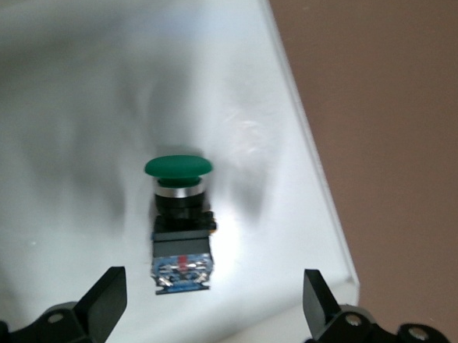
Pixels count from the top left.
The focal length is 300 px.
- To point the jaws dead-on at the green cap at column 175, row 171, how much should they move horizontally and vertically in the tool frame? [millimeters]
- 28 millimeters left, 53 millimeters up.
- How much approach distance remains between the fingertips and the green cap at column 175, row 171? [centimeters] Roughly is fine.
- 4 centimeters.
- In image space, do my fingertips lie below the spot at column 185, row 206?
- Yes.
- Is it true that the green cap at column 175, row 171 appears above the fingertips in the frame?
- Yes.
